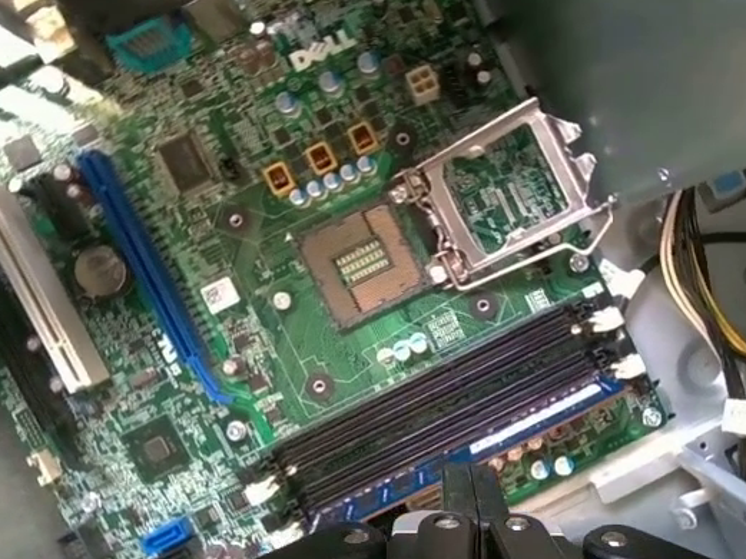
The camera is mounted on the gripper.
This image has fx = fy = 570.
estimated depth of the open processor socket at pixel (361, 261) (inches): 9.0
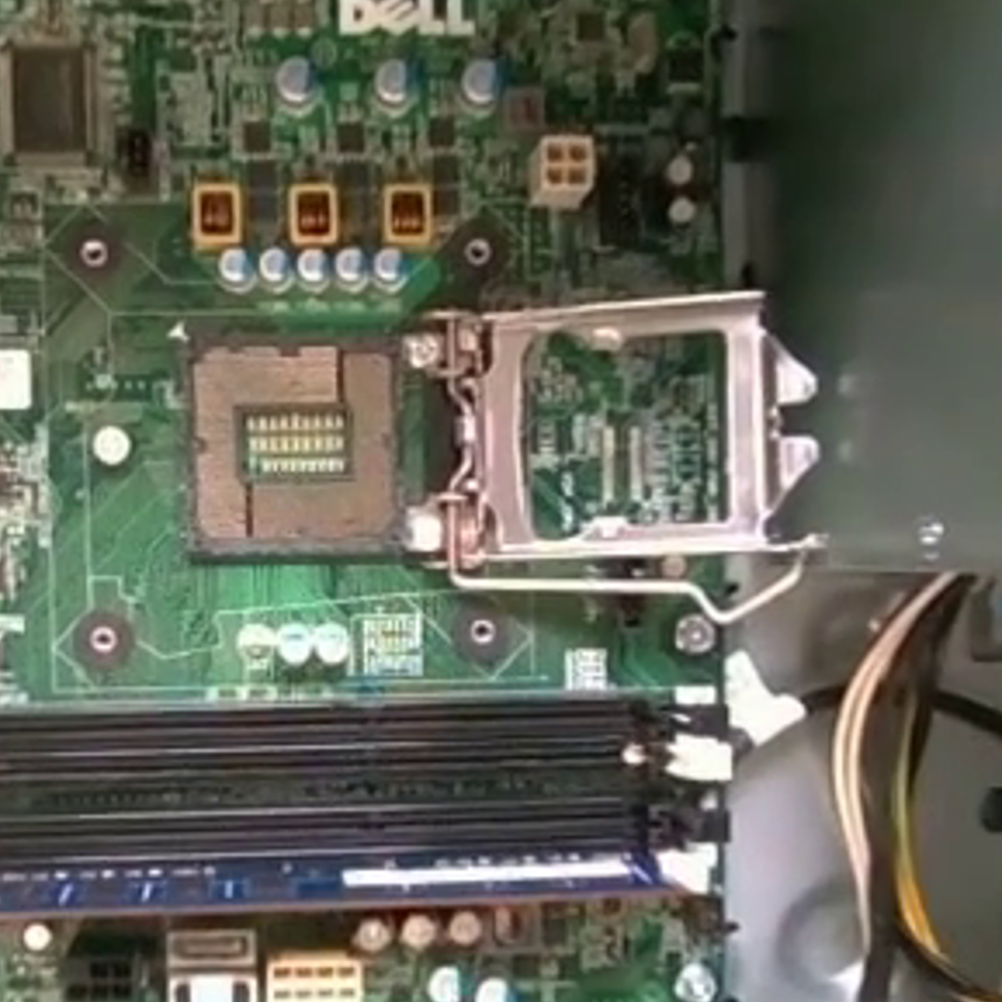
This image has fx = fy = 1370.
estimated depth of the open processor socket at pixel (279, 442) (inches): 10.6
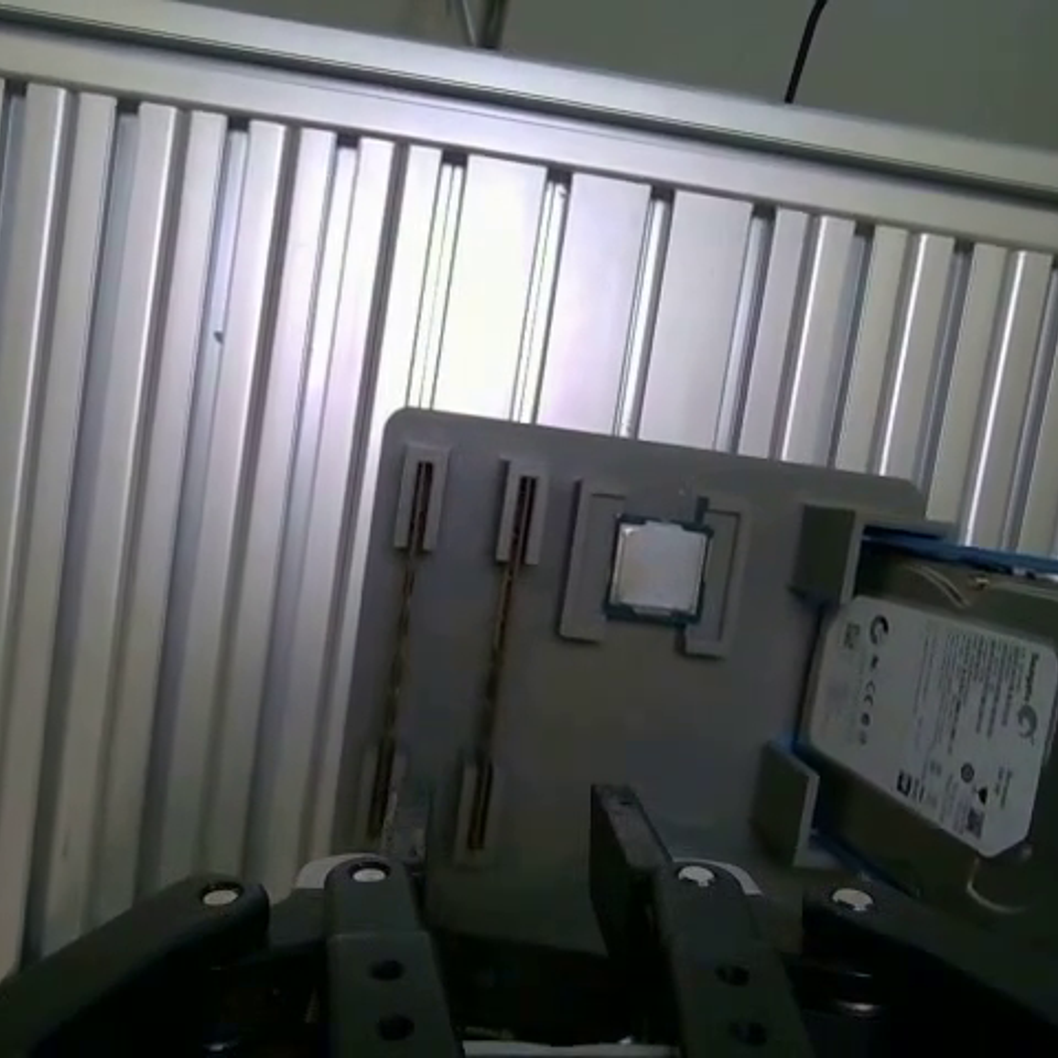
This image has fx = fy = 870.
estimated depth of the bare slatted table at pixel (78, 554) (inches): 12.8
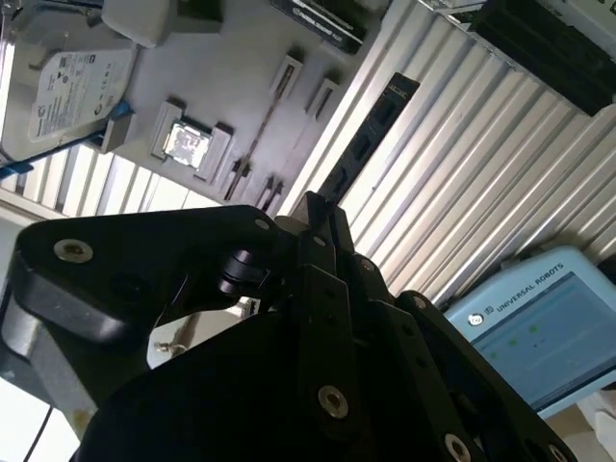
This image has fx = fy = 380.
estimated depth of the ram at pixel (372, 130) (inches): 5.5
